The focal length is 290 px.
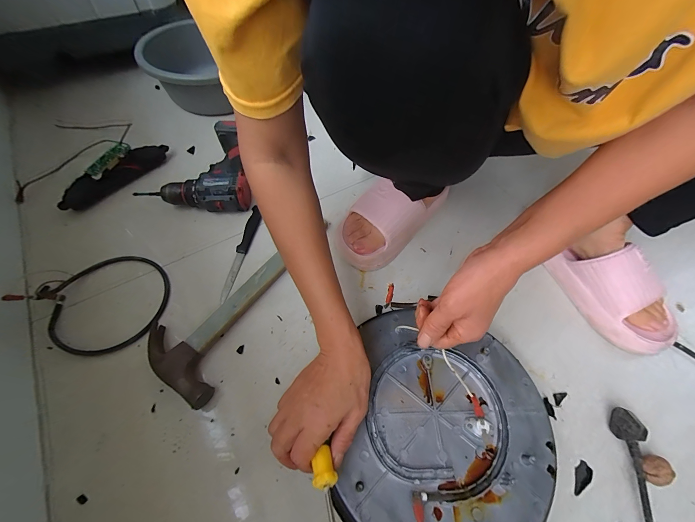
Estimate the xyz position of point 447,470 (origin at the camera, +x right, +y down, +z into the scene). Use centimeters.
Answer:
(10.5, 22.0, 30.7)

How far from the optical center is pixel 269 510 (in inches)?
12.56

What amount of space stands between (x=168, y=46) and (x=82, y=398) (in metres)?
0.676

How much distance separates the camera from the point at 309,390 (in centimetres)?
30.1

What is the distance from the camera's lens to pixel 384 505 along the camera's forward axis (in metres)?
0.291

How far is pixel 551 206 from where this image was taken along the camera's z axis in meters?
0.249

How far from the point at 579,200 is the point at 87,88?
3.189ft

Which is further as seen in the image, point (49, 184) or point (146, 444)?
point (49, 184)

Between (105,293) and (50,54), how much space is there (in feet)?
1.752

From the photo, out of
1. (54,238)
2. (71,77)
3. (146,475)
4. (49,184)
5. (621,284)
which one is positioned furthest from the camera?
(71,77)

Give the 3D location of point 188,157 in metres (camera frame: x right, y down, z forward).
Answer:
(-0.331, -0.215, 0.609)

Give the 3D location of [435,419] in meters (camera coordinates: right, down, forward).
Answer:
(0.100, 0.181, 0.335)

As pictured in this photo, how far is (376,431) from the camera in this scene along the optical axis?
324mm

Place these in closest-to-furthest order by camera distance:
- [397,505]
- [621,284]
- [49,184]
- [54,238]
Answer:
[397,505] < [621,284] < [54,238] < [49,184]

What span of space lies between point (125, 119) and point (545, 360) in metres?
0.896

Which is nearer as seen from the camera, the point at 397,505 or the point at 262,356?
the point at 397,505

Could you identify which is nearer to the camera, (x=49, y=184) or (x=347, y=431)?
(x=347, y=431)

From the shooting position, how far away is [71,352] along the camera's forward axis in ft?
1.295

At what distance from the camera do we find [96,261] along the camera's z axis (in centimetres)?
47.2

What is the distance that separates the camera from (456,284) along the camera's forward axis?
0.262 meters

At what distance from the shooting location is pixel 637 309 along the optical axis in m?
0.416

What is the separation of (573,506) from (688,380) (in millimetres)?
269

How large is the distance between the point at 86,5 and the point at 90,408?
0.720m
